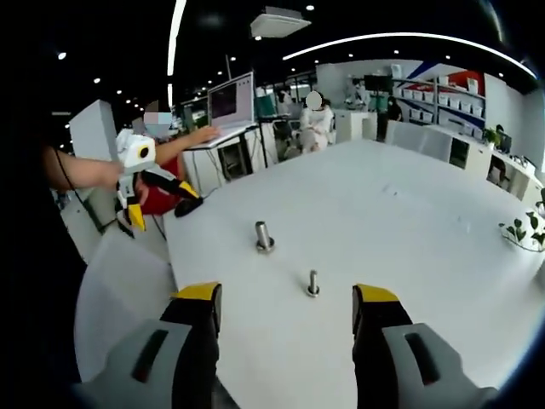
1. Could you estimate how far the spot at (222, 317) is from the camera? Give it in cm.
23.9
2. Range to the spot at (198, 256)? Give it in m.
0.363
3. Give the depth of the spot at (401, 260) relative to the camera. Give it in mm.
272
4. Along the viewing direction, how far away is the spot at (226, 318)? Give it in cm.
23.7
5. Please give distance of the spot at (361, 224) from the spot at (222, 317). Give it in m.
0.336
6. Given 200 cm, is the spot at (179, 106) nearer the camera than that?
No
